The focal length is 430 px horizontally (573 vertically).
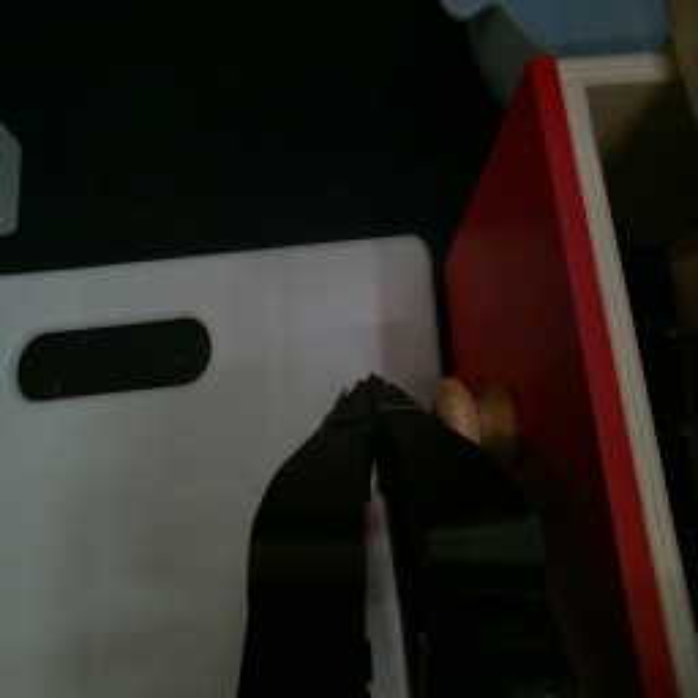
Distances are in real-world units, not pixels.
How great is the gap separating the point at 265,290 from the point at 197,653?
0.111m

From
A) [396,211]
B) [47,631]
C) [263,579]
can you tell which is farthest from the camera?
[396,211]

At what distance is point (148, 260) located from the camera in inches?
7.65

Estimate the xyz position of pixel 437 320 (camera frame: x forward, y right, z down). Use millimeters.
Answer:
(191, 40, -10)

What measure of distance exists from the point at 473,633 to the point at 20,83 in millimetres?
275

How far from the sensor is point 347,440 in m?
0.101

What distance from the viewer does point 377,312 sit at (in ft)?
0.626

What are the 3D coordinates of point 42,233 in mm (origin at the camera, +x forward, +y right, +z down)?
(196, -142, -41)

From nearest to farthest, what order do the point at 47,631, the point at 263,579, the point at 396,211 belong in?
the point at 263,579 < the point at 47,631 < the point at 396,211

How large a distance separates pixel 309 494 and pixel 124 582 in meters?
0.121

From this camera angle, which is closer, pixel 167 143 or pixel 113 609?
pixel 113 609

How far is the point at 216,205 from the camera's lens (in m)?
0.202

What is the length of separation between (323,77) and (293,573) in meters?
0.203

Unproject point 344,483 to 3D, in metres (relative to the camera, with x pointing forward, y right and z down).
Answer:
(0.085, -0.001, 0.020)

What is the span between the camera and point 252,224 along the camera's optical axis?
20.0 cm

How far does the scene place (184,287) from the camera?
0.627ft

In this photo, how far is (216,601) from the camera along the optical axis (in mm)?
161

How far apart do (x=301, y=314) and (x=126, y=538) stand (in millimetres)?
97

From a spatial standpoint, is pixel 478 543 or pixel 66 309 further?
pixel 66 309

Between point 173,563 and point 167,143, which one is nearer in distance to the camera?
point 173,563

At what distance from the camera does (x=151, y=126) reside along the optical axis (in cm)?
21.2

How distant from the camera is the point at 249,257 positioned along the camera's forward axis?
0.196 m
